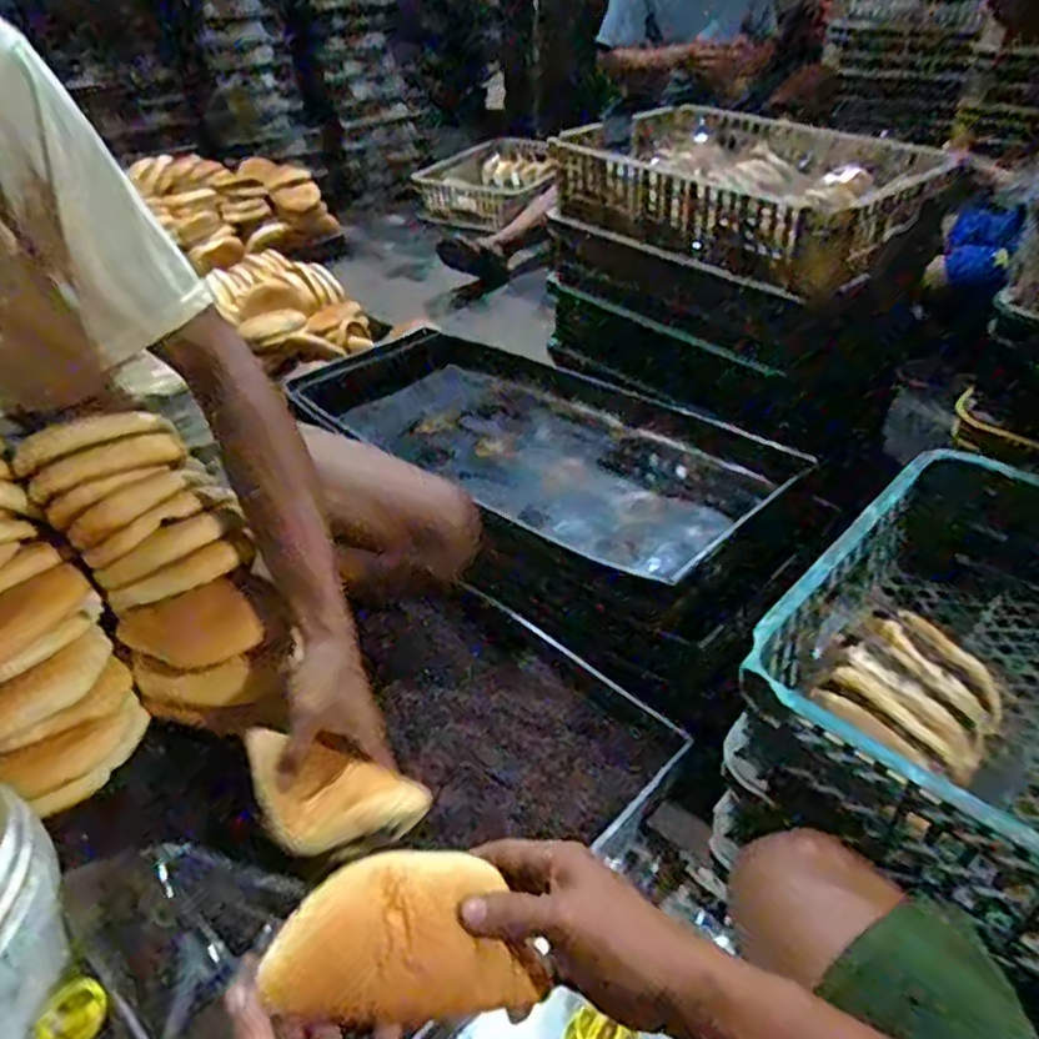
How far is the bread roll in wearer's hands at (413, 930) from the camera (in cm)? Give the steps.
Edges: (255, 981), (538, 959)
Real span ≈ 15.4 cm
Span in pixels = sqrt((538 - 255)^2 + (981 - 959)^2) = 284 px
Focal length ≈ 800 px
Depth = focal length * real span / span in pixels = 800 * 15.4 / 284 = 43.4 cm
